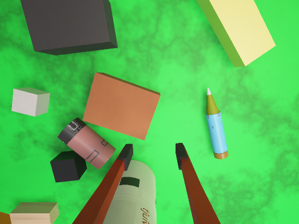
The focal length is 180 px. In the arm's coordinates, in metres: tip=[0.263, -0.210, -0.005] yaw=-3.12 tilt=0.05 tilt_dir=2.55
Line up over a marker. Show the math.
Marker: at (215, 128)
Spot straight below the gripper: (154, 125)
Offset right in the image ~ 0.076 m
Offset up in the image ~ -0.001 m
Image right, in the arm's axes = (cos(yaw), sin(yaw)) = (cos(-3.12), sin(-3.12)) = (-1.000, -0.022)
Image up, in the arm's axes = (-sin(yaw), cos(yaw)) = (0.022, -1.000)
Move = offset right * image right + offset up * image up = 0.076 * (-1.000, -0.022) + (-0.001) * (0.022, -1.000) = (-0.076, -0.001) m
Goal = tip + move = (0.263, -0.210) + (-0.076, -0.001) = (0.187, -0.211) m
Length of the move = sqrt((-0.076)**2 + (-0.001)**2) = 0.076 m
Lined up already (within 0.02 m)? 0.076 >= 0.02, so no
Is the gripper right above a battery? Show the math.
Battery: at (87, 143)
Spot straight below the gripper: (154, 125)
Offset right in the image ~ -0.077 m
Offset up in the image ~ -0.010 m
Image right, in the arm's axes = (cos(yaw), sin(yaw)) = (cos(-3.12), sin(-3.12)) = (-1.000, -0.022)
Image up, in the arm's axes = (-sin(yaw), cos(yaw)) = (0.022, -1.000)
Move = offset right * image right + offset up * image up = -0.077 * (-1.000, -0.022) + (-0.010) * (0.022, -1.000) = (0.077, 0.012) m
Goal = tip + move = (0.263, -0.210) + (0.077, 0.012) = (0.340, -0.198) m
Length of the move = sqrt(0.077**2 + 0.012**2) = 0.078 m
Lined up (within 0.02 m)? 0.078 >= 0.02, so no
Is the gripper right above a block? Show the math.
Block: at (120, 106)
Spot straight below the gripper: (154, 125)
Offset right in the image ~ -0.035 m
Offset up in the image ~ 0.032 m
Image right, in the arm's axes = (cos(yaw), sin(yaw)) = (cos(-3.12), sin(-3.12)) = (-1.000, -0.022)
Image up, in the arm's axes = (-sin(yaw), cos(yaw)) = (0.022, -1.000)
Move = offset right * image right + offset up * image up = -0.035 * (-1.000, -0.022) + 0.032 * (0.022, -1.000) = (0.036, -0.031) m
Goal = tip + move = (0.263, -0.210) + (0.036, -0.031) = (0.299, -0.241) m
Length of the move = sqrt(0.036**2 + (-0.031)**2) = 0.048 m
Lined up (within 0.02 m)? 0.048 >= 0.02, so no
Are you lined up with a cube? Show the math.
Cube: at (68, 166)
Spot straight below the gripper: (154, 125)
Offset right in the image ~ -0.104 m
Offset up in the image ~ -0.041 m
Image right, in the arm's axes = (cos(yaw), sin(yaw)) = (cos(-3.12), sin(-3.12)) = (-1.000, -0.022)
Image up, in the arm's axes = (-sin(yaw), cos(yaw)) = (0.022, -1.000)
Move = offset right * image right + offset up * image up = -0.104 * (-1.000, -0.022) + (-0.041) * (0.022, -1.000) = (0.103, 0.043) m
Goal = tip + move = (0.263, -0.210) + (0.103, 0.043) = (0.366, -0.167) m
Length of the move = sqrt(0.103**2 + 0.043**2) = 0.112 m
Lined up (within 0.02 m)? 0.112 >= 0.02, so no
